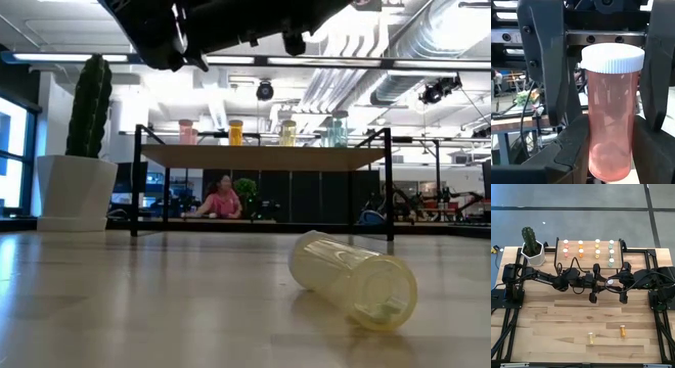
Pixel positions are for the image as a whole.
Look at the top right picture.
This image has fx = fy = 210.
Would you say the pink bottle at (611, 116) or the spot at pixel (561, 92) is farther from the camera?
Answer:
The spot at pixel (561, 92).
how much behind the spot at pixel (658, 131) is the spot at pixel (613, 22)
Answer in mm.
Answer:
68 mm.
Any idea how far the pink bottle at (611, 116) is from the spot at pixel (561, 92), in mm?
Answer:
33 mm.
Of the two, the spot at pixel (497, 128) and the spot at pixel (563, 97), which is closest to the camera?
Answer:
The spot at pixel (563, 97).
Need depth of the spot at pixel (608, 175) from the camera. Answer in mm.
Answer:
100 mm.
